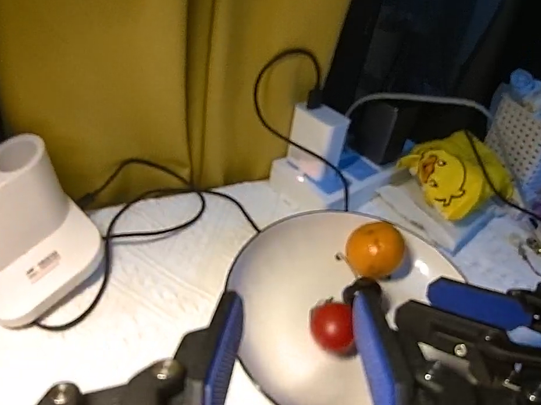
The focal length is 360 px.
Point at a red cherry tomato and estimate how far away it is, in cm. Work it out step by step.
Position in the image: (332, 320)
Edge pixels: (329, 300), (333, 352)
Apparent size = √((333 − 329)² + (352 − 300)²) = 52 px
Actual size ≈ 3.1 cm
Depth = focal length × actual size / apparent size = 360 × 3.1 / 52 = 21.5 cm
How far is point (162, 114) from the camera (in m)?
0.25
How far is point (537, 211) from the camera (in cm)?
36.6
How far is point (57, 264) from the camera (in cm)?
19.8
